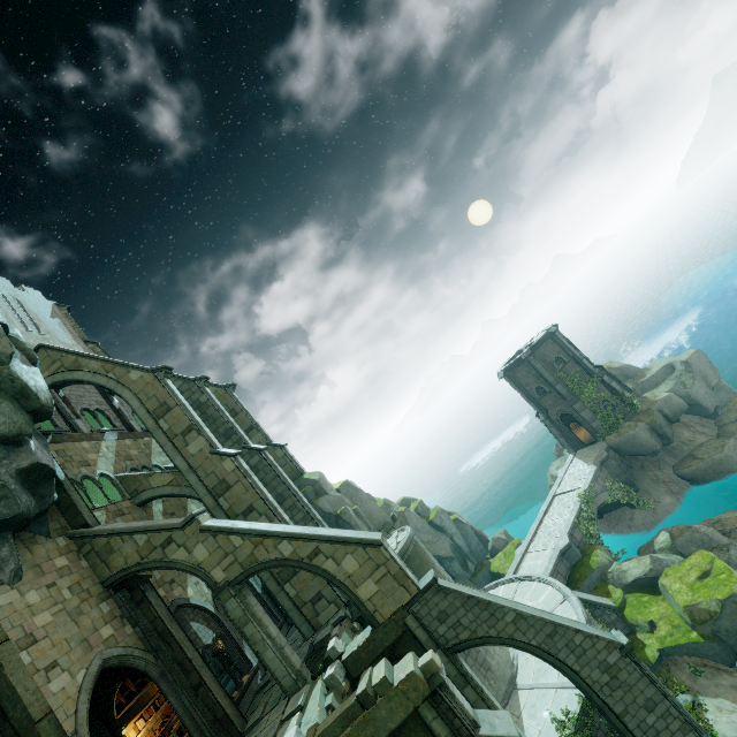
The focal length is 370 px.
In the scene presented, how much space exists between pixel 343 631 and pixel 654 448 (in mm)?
26589

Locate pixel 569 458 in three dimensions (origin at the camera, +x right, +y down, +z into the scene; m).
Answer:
(18.13, 8.16, 33.25)

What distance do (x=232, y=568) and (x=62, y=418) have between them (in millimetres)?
13700

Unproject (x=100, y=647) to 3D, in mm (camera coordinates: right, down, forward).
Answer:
(-9372, 9775, 12898)

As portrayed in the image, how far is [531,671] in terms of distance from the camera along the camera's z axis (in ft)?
57.3

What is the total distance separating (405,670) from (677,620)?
52.6 feet

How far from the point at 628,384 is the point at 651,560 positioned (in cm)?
1933

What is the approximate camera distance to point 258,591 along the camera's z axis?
22219 mm

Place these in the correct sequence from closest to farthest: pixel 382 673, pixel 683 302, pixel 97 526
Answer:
pixel 382 673
pixel 97 526
pixel 683 302

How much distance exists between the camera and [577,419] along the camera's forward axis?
32.7 meters

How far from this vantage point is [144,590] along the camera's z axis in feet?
48.2

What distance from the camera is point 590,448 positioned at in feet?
106

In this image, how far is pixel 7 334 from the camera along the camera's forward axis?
15695 mm

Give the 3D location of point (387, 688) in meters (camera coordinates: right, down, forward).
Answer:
(0.50, 8.43, 9.72)

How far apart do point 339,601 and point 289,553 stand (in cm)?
565

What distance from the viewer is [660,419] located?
29000 millimetres

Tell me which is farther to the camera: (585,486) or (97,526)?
(585,486)

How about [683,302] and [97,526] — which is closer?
[97,526]

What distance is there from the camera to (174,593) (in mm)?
17141

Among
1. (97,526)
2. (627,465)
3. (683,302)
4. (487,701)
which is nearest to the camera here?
(487,701)

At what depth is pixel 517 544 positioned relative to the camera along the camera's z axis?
92.5 ft

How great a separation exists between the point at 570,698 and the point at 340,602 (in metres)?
10.2

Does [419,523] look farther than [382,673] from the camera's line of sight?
Yes
